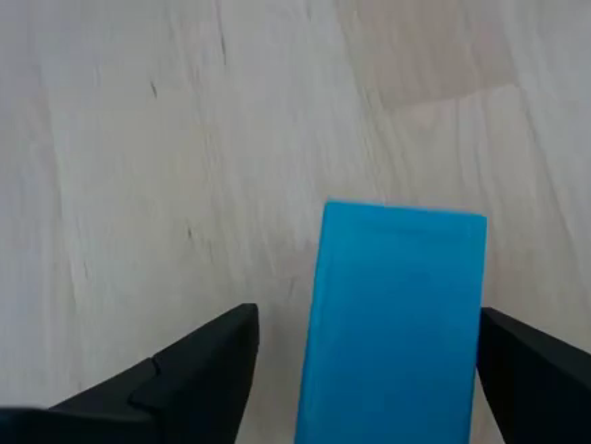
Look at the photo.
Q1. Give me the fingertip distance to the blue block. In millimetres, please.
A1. 25 millimeters in a straight line.

